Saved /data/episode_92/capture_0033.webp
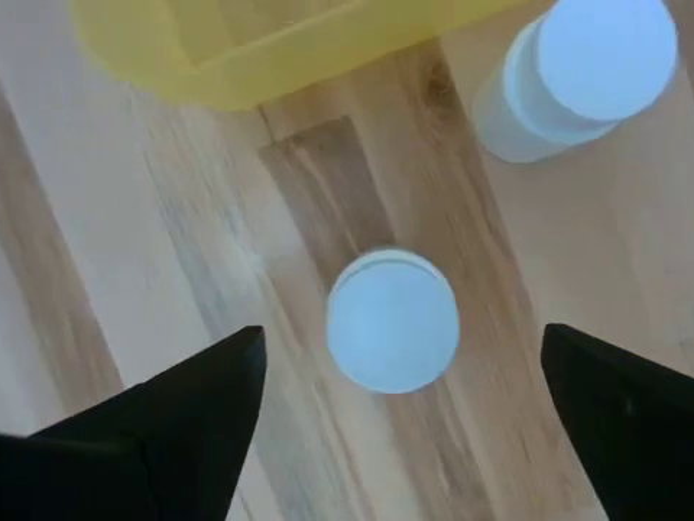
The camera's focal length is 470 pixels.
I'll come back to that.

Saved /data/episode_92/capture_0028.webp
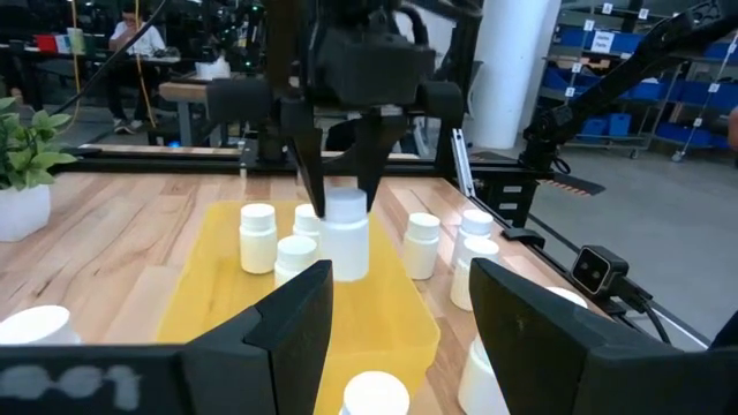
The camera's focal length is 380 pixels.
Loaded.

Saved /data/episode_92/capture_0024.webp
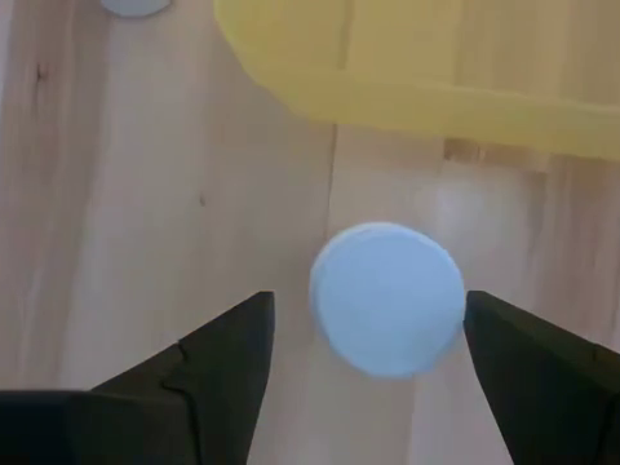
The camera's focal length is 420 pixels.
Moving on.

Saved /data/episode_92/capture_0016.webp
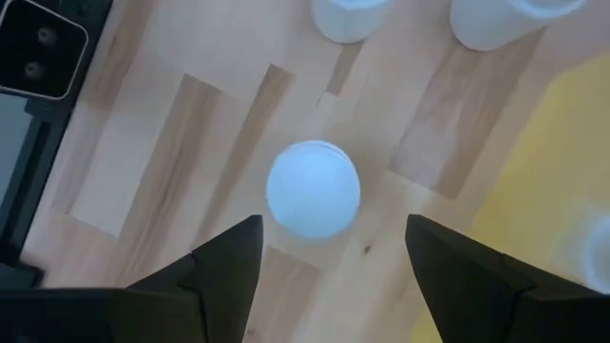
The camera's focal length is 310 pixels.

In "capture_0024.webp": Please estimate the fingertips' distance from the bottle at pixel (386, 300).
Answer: About 1.2 cm.
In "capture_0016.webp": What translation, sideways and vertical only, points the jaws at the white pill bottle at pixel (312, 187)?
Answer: Correction is 0.8 cm to the left and 1.0 cm up.
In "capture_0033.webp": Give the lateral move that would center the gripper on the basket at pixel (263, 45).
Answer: About 3.7 cm to the left, I think.
